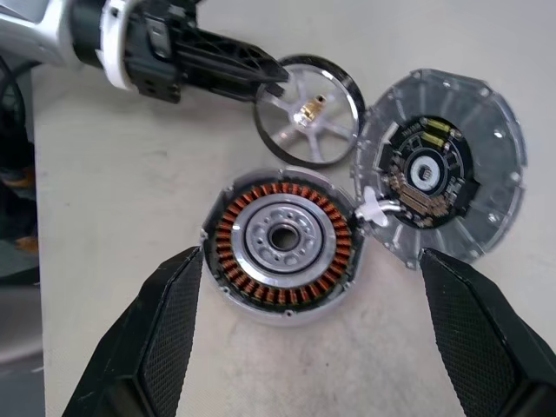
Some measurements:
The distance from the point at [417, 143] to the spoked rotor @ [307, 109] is 100 millimetres.
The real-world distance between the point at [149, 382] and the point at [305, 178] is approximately 164 millimetres.
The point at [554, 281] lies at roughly 204 millimetres from the camera.
